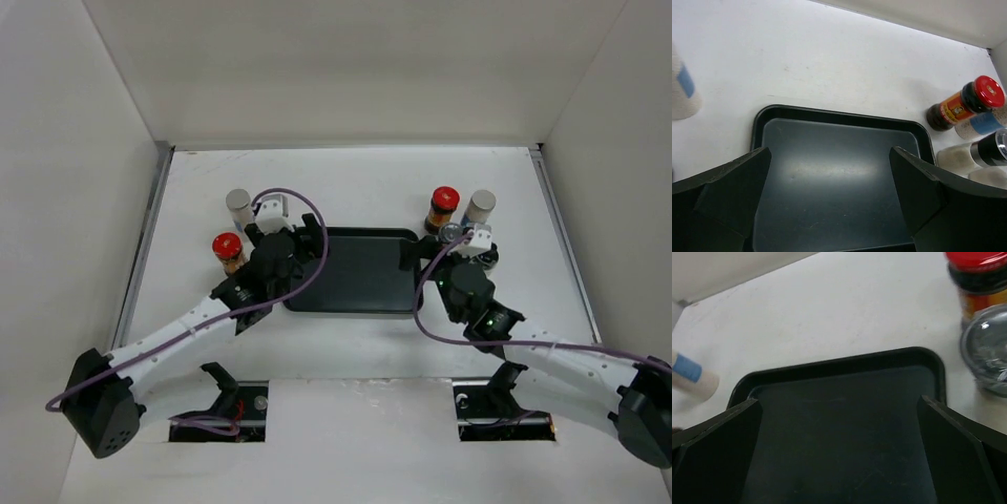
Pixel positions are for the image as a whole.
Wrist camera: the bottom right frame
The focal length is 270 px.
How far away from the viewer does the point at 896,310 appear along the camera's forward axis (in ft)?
1.329

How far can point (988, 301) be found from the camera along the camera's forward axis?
24.1 centimetres

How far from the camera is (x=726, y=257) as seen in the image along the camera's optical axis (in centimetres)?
67.2

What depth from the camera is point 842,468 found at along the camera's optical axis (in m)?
0.330

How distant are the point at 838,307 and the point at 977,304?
0.263 meters

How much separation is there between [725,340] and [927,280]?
0.437m

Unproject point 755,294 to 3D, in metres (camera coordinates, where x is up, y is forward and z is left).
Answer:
(0.195, 0.638, 0.198)

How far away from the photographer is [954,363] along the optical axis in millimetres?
323

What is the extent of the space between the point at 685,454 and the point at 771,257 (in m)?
0.667

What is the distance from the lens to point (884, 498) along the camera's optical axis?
0.291 meters

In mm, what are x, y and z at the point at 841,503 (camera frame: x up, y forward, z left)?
(-141, 311, -3)

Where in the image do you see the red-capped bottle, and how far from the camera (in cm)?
(987, 257), 20.7 cm

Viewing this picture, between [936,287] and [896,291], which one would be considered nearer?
[936,287]

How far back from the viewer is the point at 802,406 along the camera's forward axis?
406mm

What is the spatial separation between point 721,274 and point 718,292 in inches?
1.98

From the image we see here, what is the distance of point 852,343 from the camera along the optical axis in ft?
1.369

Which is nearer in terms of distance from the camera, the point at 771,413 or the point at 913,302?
the point at 913,302

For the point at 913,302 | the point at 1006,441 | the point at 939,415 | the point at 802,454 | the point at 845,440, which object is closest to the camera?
the point at 1006,441
